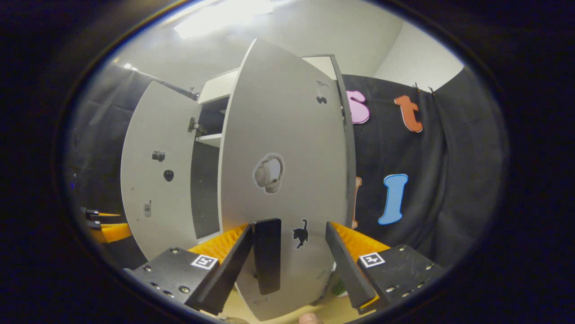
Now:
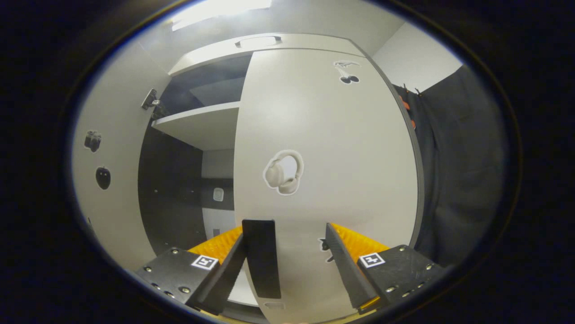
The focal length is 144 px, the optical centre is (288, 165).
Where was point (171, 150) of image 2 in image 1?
[210, 154]
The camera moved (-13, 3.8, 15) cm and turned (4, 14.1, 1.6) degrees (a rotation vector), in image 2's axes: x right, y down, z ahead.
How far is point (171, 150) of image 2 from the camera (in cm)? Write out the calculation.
Match in image 1: (210, 154)
Lens distortion: too large to triangulate
Estimated depth ≈ 28.3 cm
